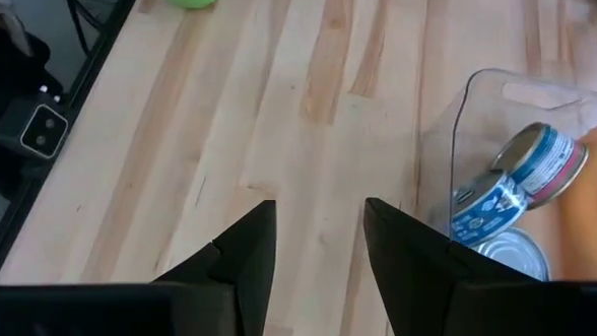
Which is closer to the camera if you compare the point at column 540, row 31 and the point at column 1, row 89? Answer in JSON.
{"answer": "point at column 540, row 31"}

Which is closer to the camera if you compare the point at column 389, row 9 and the point at column 411, row 275? Answer in JSON.
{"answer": "point at column 411, row 275"}

Which is closer to the camera if you compare the point at column 64, row 109 and the point at column 333, row 47? Answer in JSON.
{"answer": "point at column 64, row 109"}

How far back from the lens is the point at column 435, row 241 in m? Answer in JSON.
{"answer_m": 0.074}

how far the point at column 333, row 47 from the point at column 1, row 89
Report lengths in m. Answer in JSON.
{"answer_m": 0.561}

